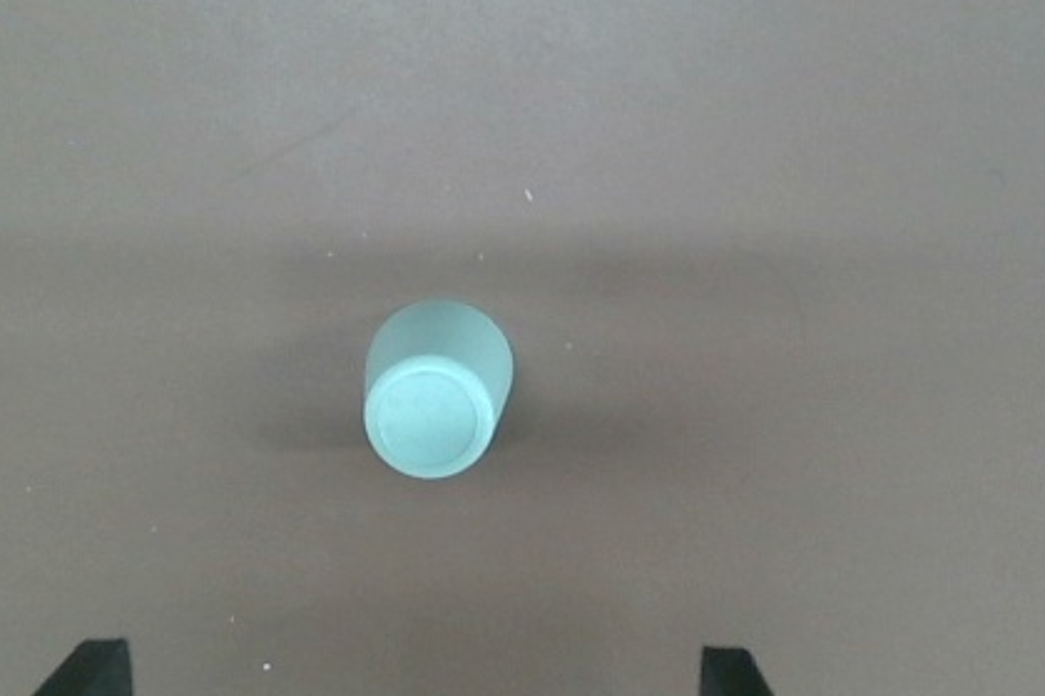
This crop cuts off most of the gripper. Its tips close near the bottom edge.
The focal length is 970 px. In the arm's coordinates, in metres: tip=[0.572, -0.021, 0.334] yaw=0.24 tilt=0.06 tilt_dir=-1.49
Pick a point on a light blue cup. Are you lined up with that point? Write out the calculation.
Light blue cup: at (441, 366)
Where the gripper would land: (465, 336)
Gap right in the image ≈ -0.010 m
Gap up in the image ≈ -0.006 m
Image right, in the arm's axes = (cos(yaw), sin(yaw)) = (cos(0.24), sin(0.24)) = (0.971, 0.238)
Image up, in the arm's axes = (-sin(yaw), cos(yaw)) = (-0.238, 0.971)
Move = gap right · image right + gap up · image up = -0.010 · (0.971, 0.238) + (-0.006) · (-0.238, 0.971) = (-0.008, -0.008) m
Goal = tip + move = (0.572, -0.021) + (-0.008, -0.008) = (0.564, -0.029) m
Distance to move = √((-0.008)² + (-0.008)²) = 0.011 m
Lined up (within 0.02 m)? 0.011 < 0.02, so yes
